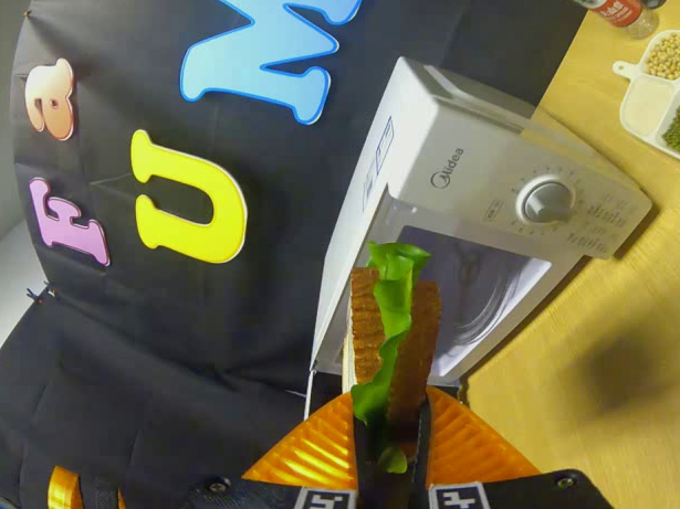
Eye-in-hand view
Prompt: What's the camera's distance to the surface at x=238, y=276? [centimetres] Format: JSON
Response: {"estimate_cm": 78.6}

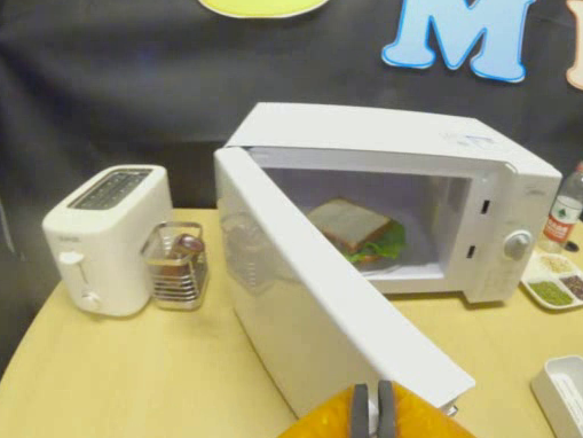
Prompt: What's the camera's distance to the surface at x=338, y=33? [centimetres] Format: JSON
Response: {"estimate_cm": 66.0}

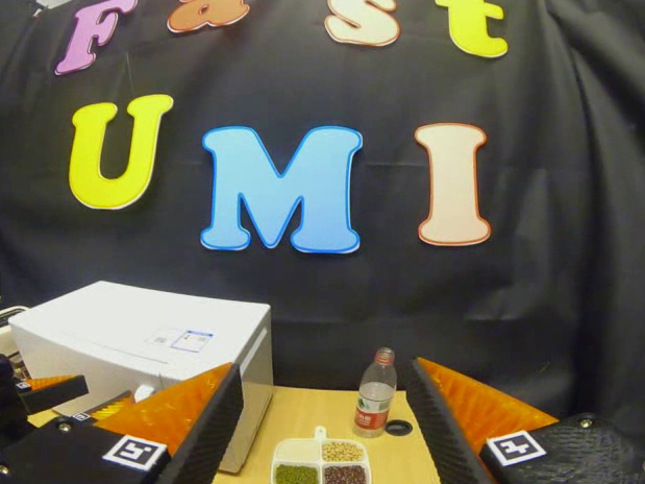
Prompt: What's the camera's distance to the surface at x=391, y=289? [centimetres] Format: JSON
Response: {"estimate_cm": 69.0}

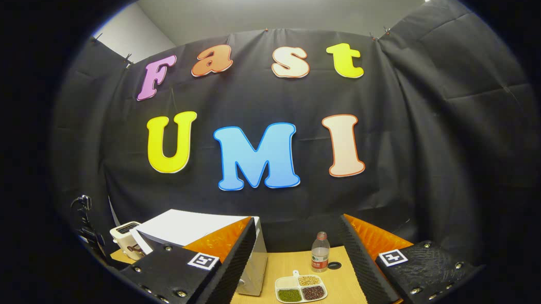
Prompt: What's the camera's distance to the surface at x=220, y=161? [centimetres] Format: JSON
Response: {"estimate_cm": 66.7}

